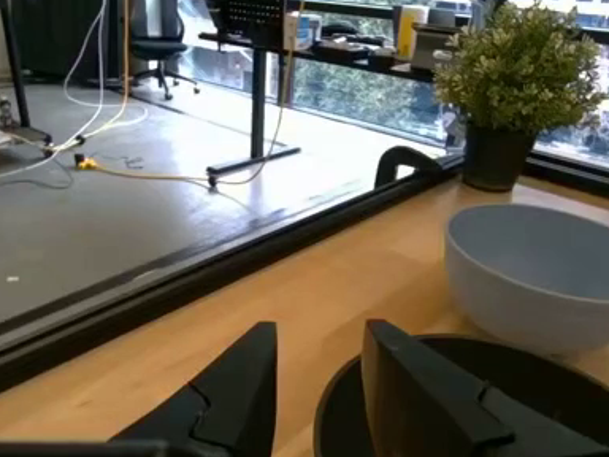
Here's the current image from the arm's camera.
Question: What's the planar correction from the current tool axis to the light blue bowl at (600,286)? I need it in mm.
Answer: 248 right, 105 down

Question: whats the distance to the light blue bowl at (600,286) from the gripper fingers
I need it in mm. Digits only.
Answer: 389

